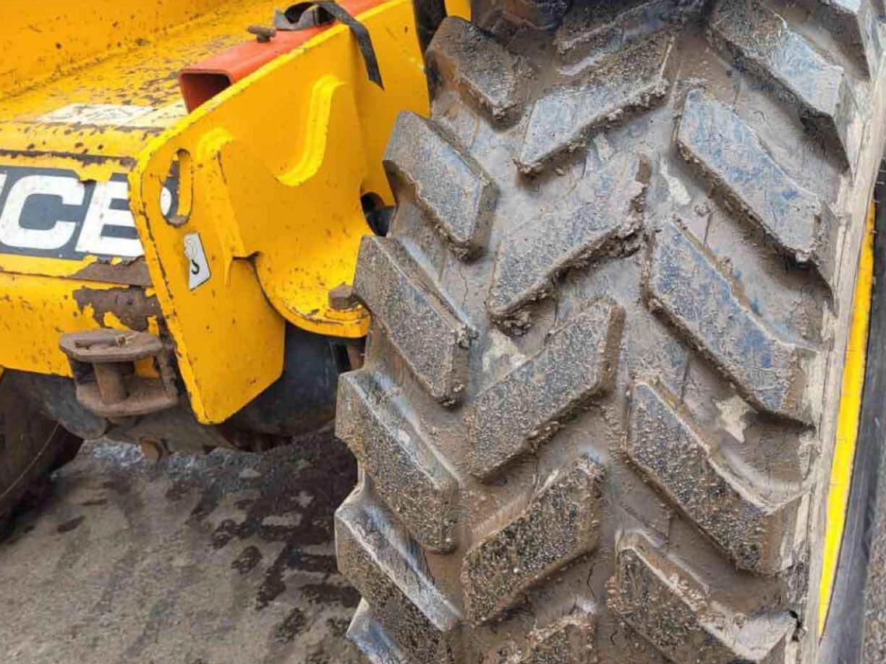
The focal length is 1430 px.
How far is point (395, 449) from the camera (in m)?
1.531
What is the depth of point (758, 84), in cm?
156.6
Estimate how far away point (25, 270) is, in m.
1.955
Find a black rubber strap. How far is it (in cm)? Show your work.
Position in the image: (329, 16)
Edge pixels: (290, 6), (380, 67)
Size in pixels = sqrt((380 - 290)**2 + (67 - 6)**2) = 109 px
True size ~ 15.3 cm
Depth = focal length * true size / size in pixels = 1430 * 15.3 / 109 = 200.7 cm
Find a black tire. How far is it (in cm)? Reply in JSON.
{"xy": [628, 398], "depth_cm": 145.1}
